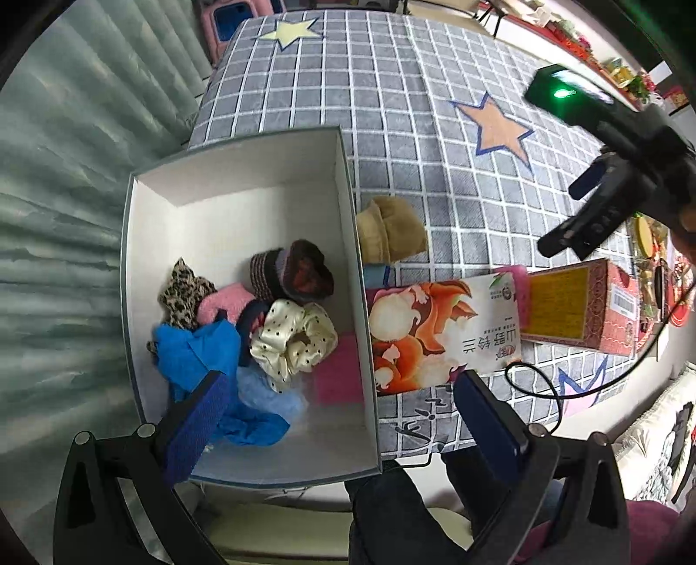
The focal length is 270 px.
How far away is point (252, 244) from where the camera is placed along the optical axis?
0.273 m

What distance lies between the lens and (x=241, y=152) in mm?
202

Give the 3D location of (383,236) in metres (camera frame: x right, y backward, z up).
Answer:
(0.039, -0.237, 0.054)

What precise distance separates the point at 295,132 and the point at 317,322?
6.54 inches

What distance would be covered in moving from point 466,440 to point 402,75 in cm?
51.2

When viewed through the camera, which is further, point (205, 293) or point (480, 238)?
point (480, 238)

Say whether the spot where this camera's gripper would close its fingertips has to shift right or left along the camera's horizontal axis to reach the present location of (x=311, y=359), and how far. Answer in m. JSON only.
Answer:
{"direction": "left", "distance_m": 0.025}

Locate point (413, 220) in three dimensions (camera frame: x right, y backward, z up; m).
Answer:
(0.069, -0.241, 0.072)

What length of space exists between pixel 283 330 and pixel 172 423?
146mm

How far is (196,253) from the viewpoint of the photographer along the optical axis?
0.270 m

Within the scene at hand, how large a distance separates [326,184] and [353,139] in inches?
2.87

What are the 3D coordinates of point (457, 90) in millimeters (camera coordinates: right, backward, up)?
(180, -293, 318)

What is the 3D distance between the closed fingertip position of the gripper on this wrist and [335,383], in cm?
12.8

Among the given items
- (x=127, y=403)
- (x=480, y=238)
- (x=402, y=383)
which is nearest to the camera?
(x=402, y=383)

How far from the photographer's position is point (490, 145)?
0.952ft

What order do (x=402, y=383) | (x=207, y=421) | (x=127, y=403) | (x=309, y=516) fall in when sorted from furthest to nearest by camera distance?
(x=309, y=516)
(x=127, y=403)
(x=402, y=383)
(x=207, y=421)

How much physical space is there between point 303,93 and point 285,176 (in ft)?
0.491

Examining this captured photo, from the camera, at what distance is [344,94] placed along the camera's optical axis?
0.286 metres

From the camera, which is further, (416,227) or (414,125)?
(414,125)

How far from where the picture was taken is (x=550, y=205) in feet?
0.950

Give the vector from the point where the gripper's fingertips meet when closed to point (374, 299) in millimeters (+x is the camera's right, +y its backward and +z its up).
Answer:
(27, -85, 32)

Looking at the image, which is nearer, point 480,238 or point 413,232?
point 413,232

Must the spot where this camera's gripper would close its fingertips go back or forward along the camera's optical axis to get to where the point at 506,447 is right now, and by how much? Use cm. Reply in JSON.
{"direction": "back", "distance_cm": 6.9}

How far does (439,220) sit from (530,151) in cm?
23.2

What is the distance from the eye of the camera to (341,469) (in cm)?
18.6

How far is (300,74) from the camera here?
285mm

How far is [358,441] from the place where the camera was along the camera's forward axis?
0.232 metres
